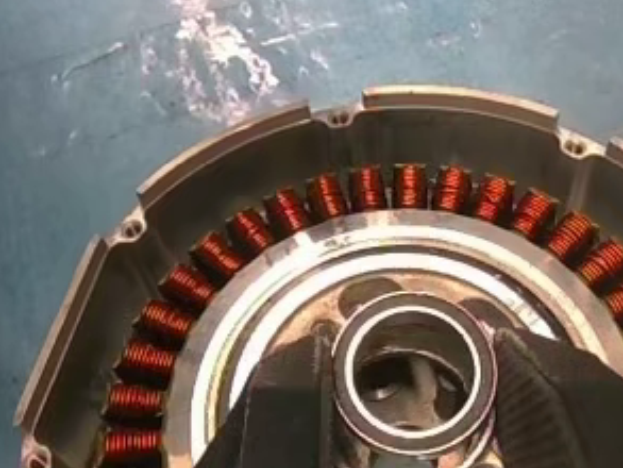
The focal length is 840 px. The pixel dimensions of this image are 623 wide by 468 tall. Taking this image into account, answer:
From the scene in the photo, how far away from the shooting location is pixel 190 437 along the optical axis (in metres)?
0.105

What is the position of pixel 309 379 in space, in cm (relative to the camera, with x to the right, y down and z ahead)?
(0.0, 1.5, 8.2)

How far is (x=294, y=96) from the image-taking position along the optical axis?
0.164 metres

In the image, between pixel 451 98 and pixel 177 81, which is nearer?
pixel 451 98

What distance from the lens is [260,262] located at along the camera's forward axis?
0.116 meters

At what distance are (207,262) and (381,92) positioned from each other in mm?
35

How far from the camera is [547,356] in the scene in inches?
3.38

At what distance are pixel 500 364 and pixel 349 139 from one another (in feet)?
0.144

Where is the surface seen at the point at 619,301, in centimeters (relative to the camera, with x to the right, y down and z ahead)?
(4.1, 0.9, 10.9)

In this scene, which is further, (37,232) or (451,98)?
(37,232)

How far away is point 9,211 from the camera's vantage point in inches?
6.48

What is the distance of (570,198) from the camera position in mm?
120

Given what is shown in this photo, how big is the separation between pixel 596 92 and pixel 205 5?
0.082 meters

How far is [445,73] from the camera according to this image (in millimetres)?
165

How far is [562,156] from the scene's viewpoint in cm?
11.7

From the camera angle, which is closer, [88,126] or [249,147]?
[249,147]
